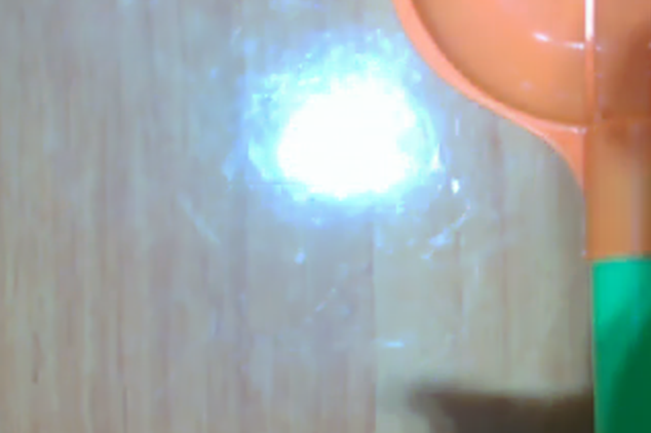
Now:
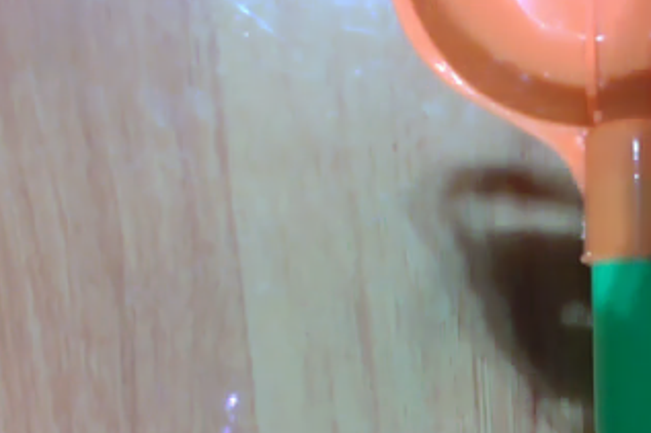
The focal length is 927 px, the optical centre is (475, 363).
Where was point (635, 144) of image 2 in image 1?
moved
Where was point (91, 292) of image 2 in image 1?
[206, 136]
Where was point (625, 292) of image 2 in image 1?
moved
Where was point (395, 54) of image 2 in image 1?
out of view
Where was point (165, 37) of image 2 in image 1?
out of view
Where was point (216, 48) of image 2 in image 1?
out of view
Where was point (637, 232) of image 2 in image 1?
moved
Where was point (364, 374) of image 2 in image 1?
[494, 226]
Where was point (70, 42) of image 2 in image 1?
out of view
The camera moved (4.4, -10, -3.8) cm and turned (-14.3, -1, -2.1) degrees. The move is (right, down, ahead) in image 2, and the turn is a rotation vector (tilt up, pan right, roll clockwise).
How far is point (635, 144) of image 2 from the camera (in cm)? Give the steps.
Same point in image 1: it moved, so can't triangulate
Depth ~ 16.1 cm
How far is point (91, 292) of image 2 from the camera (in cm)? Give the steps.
Same point in image 1: (206, 136)
Lens distortion: small
Without the rotation = (206, 136) rotated by (14.3, 1, 2.1) degrees = (211, -140)
Shift in y = -140 - 292 = -432 px
Pixels from centre = -140 - 363 = -503 px
Depth = (focal length * move down - pixels from centre * move ahead) / shift = (927 * (-10) - (-503) * (-3.8)) / (-432) = (-9270 - 1911.4) / (-432) = -11181.4 / (-432) = 25.9 cm
